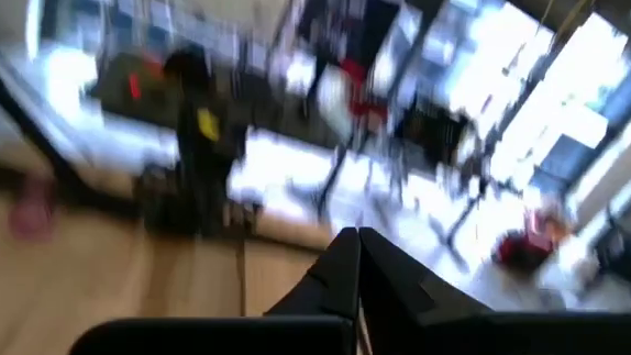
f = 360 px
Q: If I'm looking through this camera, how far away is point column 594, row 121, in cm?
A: 308.9 cm
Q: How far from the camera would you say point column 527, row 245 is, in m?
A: 3.345 m
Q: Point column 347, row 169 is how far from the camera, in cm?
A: 291.0 cm
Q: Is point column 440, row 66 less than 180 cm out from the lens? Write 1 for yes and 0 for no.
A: 0
